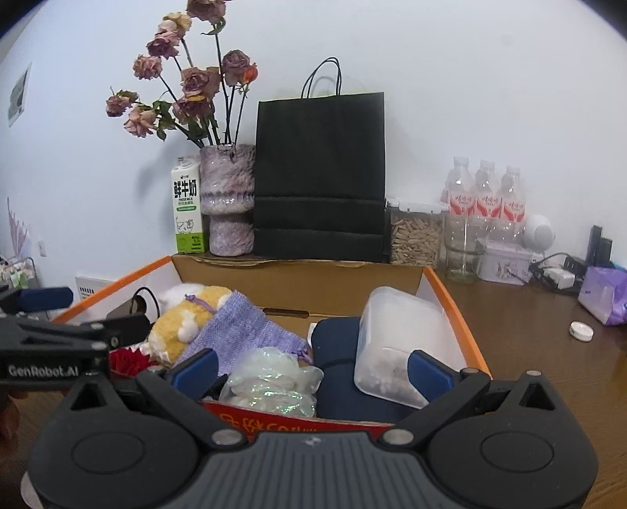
1. I want to know how far the cardboard box at 450,301 is from the camera.
21.8 cm
2. Which one is closer to the lens, pixel 163,218 or pixel 382,365, in this image?
Pixel 382,365
3. Depth to pixel 319,185, please.
50.9 cm
4. Range to pixel 97,121?
69.4 cm
5. What distance is pixel 397,262 from the camera at?
52.9 cm
6. Tell me how far into the scene pixel 486,281 sits, measured from the camera.
45.9 cm
7. Based on this photo, what's the distance between pixel 163,218 and the cardboard box at 450,301?
78.7 cm
8. Pixel 515,281 is how far from the camera?
44.5 cm
